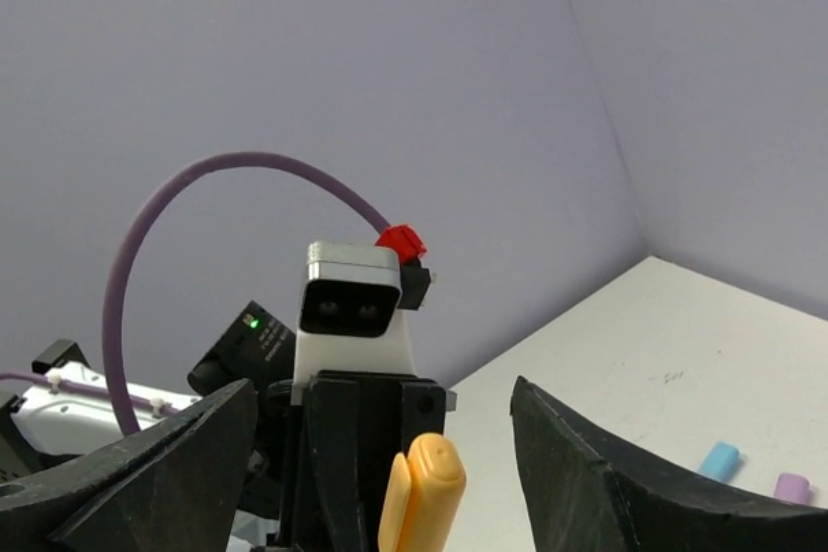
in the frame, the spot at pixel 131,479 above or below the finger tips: below
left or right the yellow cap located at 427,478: right
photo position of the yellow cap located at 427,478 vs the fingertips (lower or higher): lower
